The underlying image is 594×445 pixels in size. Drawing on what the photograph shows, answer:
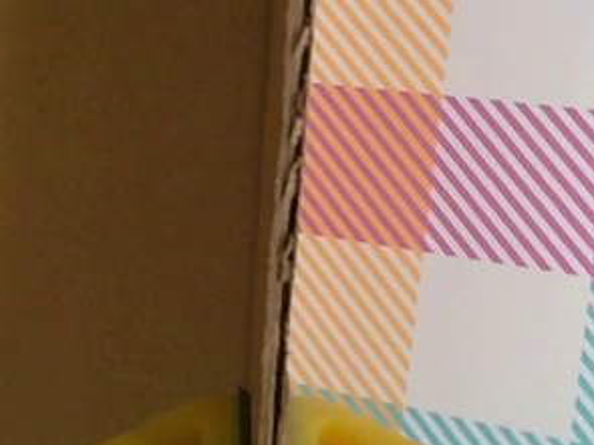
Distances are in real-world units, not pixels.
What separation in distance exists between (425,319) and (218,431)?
0.377 m

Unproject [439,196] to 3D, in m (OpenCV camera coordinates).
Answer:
(0.078, -0.015, 0.443)

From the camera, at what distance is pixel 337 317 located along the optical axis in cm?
46.3

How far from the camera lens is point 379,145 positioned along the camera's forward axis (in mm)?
449

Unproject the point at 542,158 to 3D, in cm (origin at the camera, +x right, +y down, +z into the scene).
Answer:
(13.0, -3.5, 42.8)

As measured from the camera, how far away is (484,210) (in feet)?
1.437

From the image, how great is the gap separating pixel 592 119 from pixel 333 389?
0.677ft

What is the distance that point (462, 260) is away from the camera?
443 millimetres

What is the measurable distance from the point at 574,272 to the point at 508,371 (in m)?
0.064

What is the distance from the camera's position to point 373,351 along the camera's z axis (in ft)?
1.506

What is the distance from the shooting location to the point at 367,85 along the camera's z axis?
448mm

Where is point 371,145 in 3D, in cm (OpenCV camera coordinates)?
(4.2, -4.4, 45.0)

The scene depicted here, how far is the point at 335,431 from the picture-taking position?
83 millimetres

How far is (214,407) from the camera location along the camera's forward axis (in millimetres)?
88

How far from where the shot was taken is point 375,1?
443 mm

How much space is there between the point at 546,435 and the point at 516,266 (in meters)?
0.091
